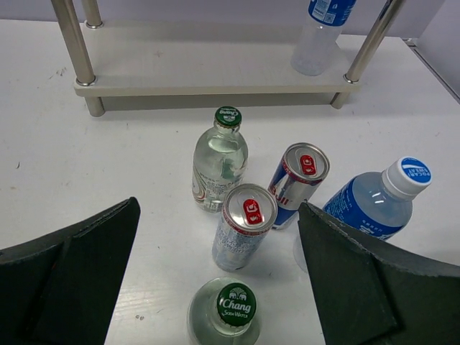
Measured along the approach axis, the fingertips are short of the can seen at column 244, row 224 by 48 millimeters.
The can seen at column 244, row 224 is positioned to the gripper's right.
